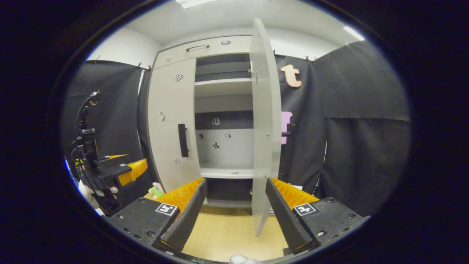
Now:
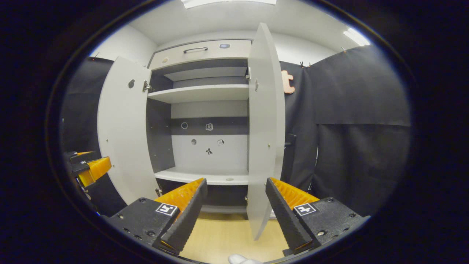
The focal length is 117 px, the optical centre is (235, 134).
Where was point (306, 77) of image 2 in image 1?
[312, 71]
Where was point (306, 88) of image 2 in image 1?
[313, 82]
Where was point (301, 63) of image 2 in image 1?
[306, 58]
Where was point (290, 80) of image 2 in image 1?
[296, 74]
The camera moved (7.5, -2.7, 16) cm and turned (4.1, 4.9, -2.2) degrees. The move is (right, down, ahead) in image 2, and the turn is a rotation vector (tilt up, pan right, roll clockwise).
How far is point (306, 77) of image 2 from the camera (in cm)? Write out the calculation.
Same point in image 1: (312, 71)
Lens distortion: too large to triangulate
Depth ~ 82.7 cm
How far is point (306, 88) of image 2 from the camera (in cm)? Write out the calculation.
Same point in image 1: (313, 82)
Lens distortion: too large to triangulate
Depth ~ 83.1 cm
